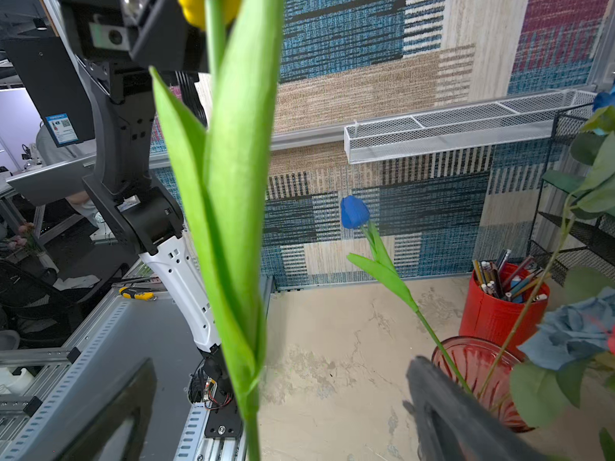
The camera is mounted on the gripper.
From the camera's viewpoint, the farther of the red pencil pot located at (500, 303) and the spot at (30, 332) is the spot at (30, 332).
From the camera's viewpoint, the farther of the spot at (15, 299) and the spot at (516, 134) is the spot at (15, 299).
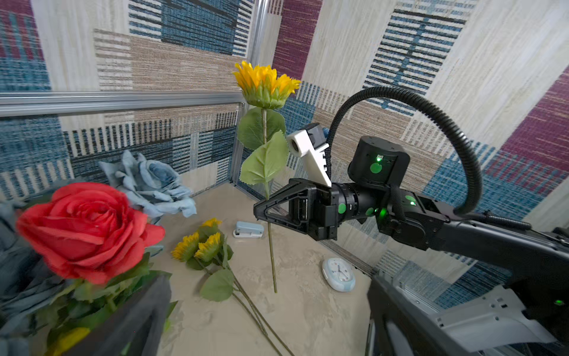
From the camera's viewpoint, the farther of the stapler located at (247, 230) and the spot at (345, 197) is the stapler located at (247, 230).
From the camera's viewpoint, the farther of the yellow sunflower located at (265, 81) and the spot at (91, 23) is the spot at (91, 23).
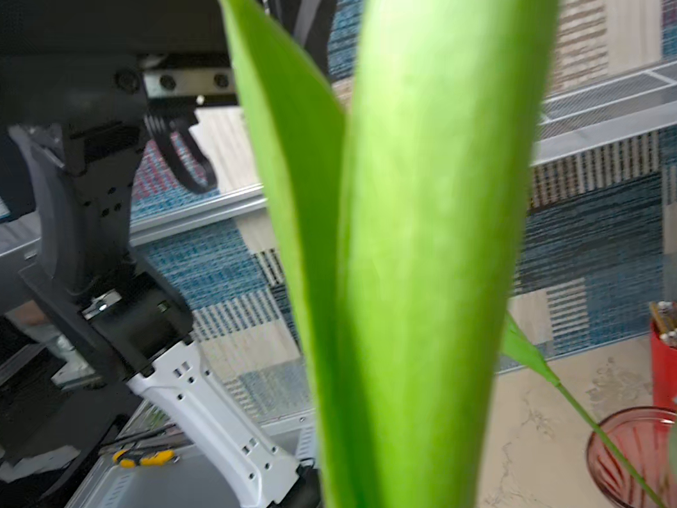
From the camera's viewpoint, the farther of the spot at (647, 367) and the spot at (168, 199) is the spot at (168, 199).
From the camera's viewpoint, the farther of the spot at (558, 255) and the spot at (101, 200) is the spot at (558, 255).
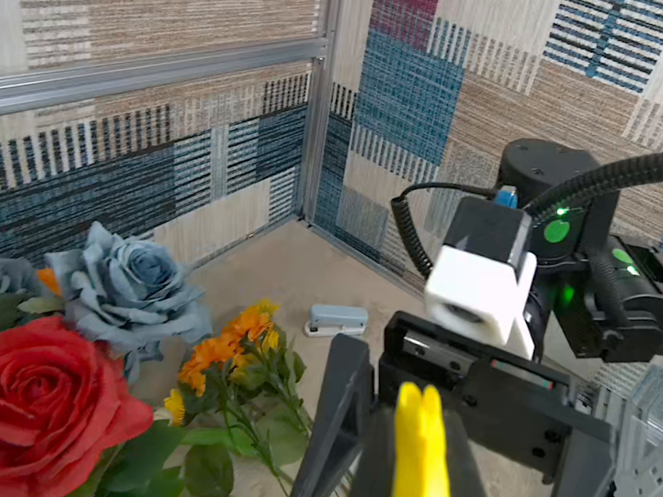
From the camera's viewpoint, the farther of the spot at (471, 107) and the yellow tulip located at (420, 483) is the spot at (471, 107).
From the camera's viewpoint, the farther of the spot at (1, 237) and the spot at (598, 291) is the spot at (1, 237).
